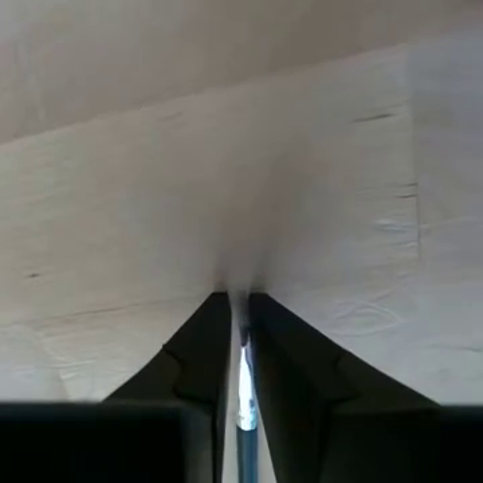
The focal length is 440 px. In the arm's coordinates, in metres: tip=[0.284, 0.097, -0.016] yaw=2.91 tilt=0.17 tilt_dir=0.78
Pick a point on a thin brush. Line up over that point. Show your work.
Thin brush: at (243, 383)
Going straight down, the gripper lands at: (244, 312)
Offset right in the picture ≈ 0.000 m
Offset up in the picture ≈ -0.018 m
Picture right, in the arm's axes = (cos(yaw), sin(yaw)) = (cos(2.91), sin(2.91)) = (-0.973, 0.230)
Picture up, in the arm's axes = (-sin(yaw), cos(yaw)) = (-0.230, -0.973)
Move = offset right × picture right + offset up × picture up = 0.000 × (-0.973, 0.230) + (-0.018) × (-0.230, -0.973) = (0.004, 0.018) m
New position = tip + move = (0.284, 0.097) + (0.004, 0.018) = (0.288, 0.115) m
Length of the move = √(0.004² + 0.018²) = 0.018 m
Lined up before the move (within 0.02 m)? 0.018 < 0.02, so yes
